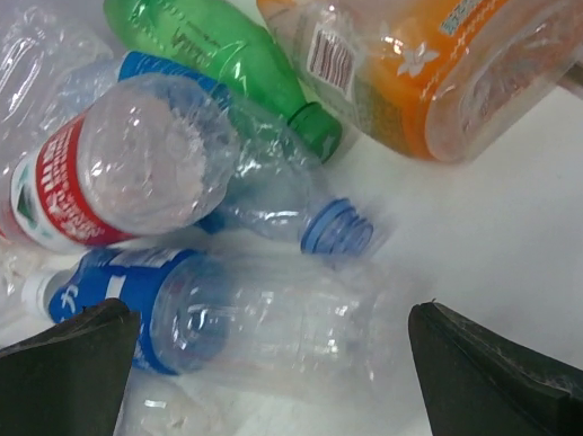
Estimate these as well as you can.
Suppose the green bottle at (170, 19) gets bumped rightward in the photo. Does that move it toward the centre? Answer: yes
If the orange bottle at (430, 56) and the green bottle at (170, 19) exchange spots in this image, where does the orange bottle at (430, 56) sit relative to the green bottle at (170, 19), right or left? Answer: left
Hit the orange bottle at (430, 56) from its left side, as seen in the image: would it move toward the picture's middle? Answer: no
